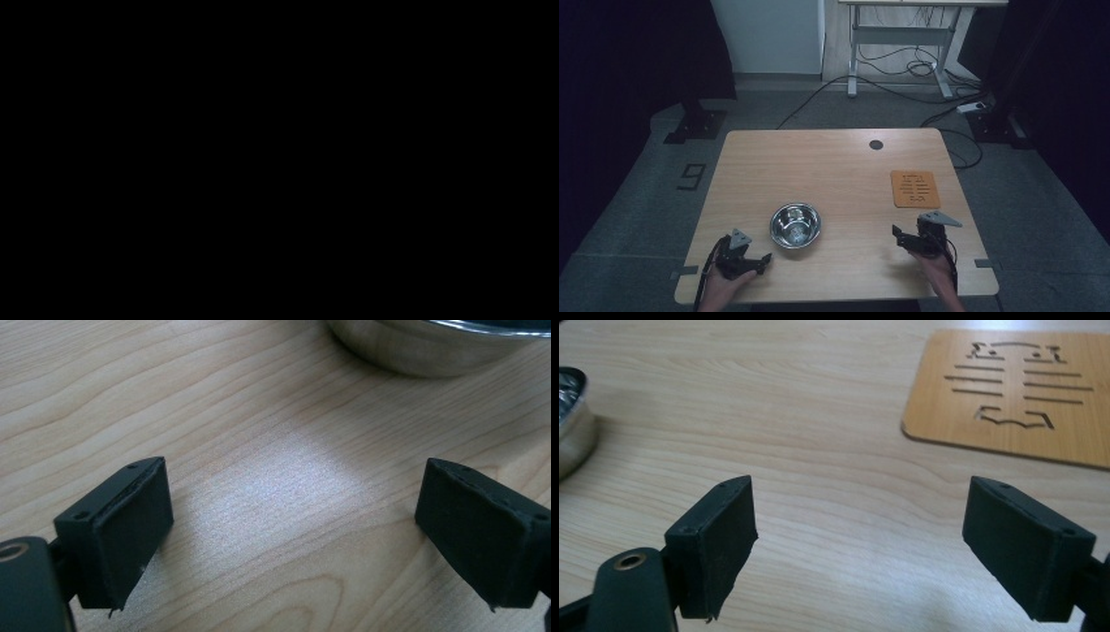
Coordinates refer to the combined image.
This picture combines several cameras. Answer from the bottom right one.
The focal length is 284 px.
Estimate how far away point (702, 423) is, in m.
0.244
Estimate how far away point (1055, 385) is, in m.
0.201
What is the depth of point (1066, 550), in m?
0.062
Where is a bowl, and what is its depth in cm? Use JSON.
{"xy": [572, 423], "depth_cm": 20.7}
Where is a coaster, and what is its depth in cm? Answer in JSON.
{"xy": [1014, 391], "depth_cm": 20.4}
